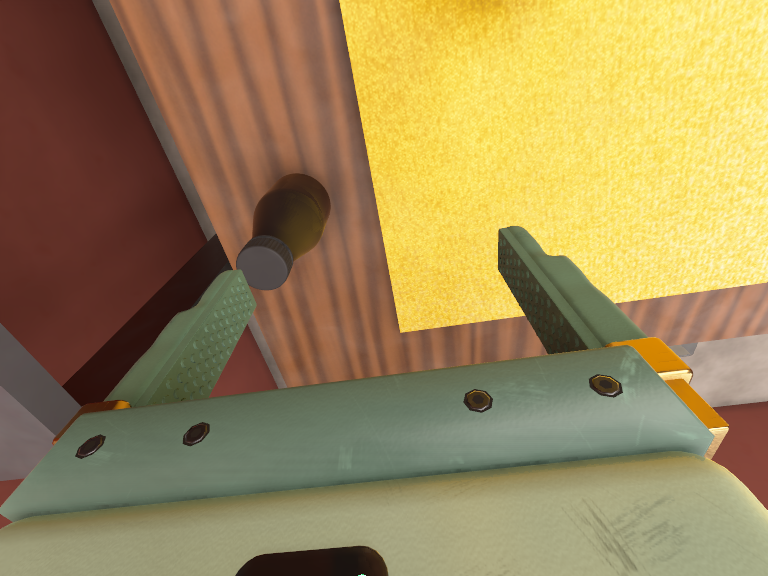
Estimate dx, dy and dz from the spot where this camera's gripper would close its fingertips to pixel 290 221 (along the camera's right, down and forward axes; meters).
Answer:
(-0.055, -0.035, 0.073)

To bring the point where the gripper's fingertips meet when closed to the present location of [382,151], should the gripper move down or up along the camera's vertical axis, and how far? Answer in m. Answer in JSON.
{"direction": "up", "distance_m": 0.099}

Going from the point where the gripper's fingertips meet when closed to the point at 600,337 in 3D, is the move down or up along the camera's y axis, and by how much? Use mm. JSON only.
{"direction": "down", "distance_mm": 20}

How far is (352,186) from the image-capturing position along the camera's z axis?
0.294 meters

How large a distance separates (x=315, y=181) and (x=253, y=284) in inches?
4.62

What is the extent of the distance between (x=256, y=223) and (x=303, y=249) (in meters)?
0.034

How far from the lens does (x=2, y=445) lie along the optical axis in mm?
301

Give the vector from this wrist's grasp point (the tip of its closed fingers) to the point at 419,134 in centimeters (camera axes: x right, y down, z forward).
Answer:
(3.3, -11.0, 11.3)

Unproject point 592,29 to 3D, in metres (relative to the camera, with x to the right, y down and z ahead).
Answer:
(0.140, -0.174, 0.232)

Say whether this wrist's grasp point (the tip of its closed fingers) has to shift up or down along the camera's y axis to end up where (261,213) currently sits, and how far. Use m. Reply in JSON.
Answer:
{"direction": "up", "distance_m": 0.041}

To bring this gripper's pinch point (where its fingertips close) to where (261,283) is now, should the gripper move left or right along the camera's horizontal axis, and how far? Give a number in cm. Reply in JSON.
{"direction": "left", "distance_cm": 6.7}

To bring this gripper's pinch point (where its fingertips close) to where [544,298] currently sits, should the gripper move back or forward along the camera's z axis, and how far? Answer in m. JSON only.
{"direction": "back", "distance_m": 0.049}

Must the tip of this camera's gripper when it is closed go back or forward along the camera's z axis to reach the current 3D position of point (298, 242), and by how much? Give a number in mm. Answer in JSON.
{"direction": "forward", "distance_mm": 73}

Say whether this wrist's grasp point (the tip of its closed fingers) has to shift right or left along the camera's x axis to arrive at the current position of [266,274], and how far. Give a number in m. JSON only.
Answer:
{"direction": "left", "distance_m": 0.062}

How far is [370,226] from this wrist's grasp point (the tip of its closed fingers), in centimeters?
16.8

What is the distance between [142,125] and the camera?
883 mm

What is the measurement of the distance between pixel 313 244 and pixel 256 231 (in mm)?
45

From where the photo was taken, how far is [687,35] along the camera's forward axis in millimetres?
234

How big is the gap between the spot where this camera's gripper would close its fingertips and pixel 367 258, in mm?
180

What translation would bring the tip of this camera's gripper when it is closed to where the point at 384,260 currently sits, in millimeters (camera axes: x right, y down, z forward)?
(7, -18, 180)
